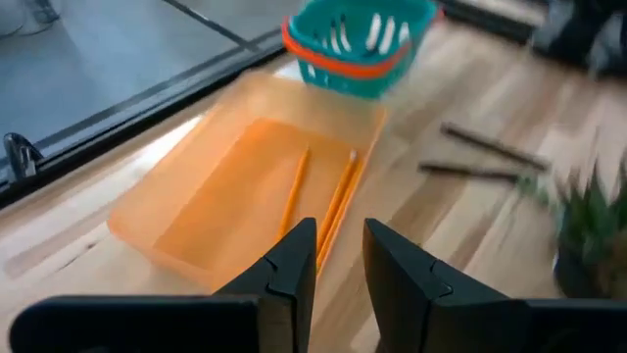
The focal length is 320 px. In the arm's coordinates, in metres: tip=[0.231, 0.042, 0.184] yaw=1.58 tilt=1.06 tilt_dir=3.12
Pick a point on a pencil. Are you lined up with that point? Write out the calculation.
Pencil: at (288, 211)
Where the gripper would land if lowered vertically: below the picture
Error right in the picture ~ -0.033 m
Error up in the picture ~ 0.142 m
Picture right, in the arm's axes = (cos(yaw), sin(yaw)) = (cos(1.58), sin(1.58)) = (-0.009, 1.000)
Picture up, in the arm's axes = (-sin(yaw), cos(yaw)) = (-1.000, -0.009)
Move = error right * picture right + error up * picture up = -0.033 * (-0.009, 1.000) + 0.142 * (-1.000, -0.009) = (-0.142, -0.034) m
Target = tip + move = (0.231, 0.042) + (-0.142, -0.034) = (0.089, 0.008) m
Distance to move = sqrt((-0.142)**2 + (-0.034)**2) = 0.146 m
Lined up (within 0.02 m)? 0.146 >= 0.02, so no
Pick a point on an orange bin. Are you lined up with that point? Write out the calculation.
Orange bin: at (197, 216)
Where the gripper would land if lowered vertically: below the picture
Error right in the picture ~ -0.132 m
Error up in the picture ~ 0.137 m
Picture right, in the arm's axes = (cos(yaw), sin(yaw)) = (cos(1.58), sin(1.58)) = (-0.009, 1.000)
Picture up, in the arm's axes = (-sin(yaw), cos(yaw)) = (-1.000, -0.009)
Move = error right * picture right + error up * picture up = -0.132 * (-0.009, 1.000) + 0.137 * (-1.000, -0.009) = (-0.136, -0.133) m
Target = tip + move = (0.231, 0.042) + (-0.136, -0.133) = (0.095, -0.091) m
Distance to move = sqrt((-0.136)**2 + (-0.133)**2) = 0.190 m
Lined up (within 0.02 m)? 0.190 >= 0.02, so no
